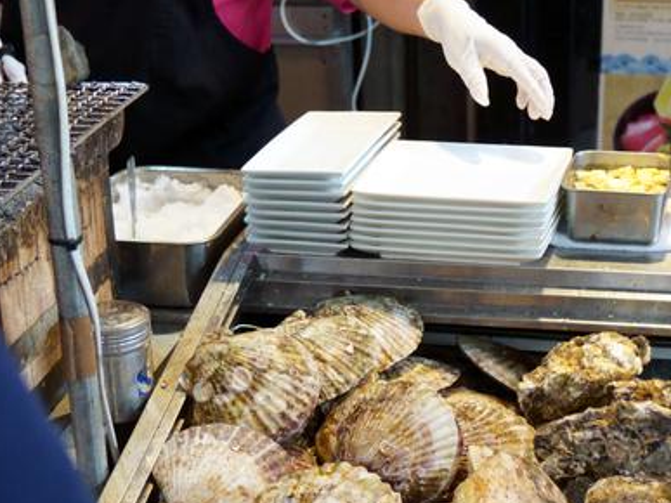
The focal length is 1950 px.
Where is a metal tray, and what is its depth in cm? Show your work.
Position in the image: (174, 259)
Opposite edges: (143, 304), (222, 170)
Span in pixels = √((222 − 143)² + (304 − 170)²) = 156 px
Actual span ≈ 15.1 cm
Distance = focal length × actual span ÷ span in pixels = 1950 × 15.1 ÷ 156 = 188.8 cm
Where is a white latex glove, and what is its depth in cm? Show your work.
Position in the image: (484, 54)
Opposite edges: (423, 2), (553, 113)
Span in pixels = √((553 − 423)² + (113 − 2)²) = 171 px
Actual span ≈ 19.2 cm
Distance = focal length × actual span ÷ span in pixels = 1950 × 19.2 ÷ 171 = 218.9 cm
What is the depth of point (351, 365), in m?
1.752
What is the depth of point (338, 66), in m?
3.169
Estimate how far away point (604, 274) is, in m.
1.814
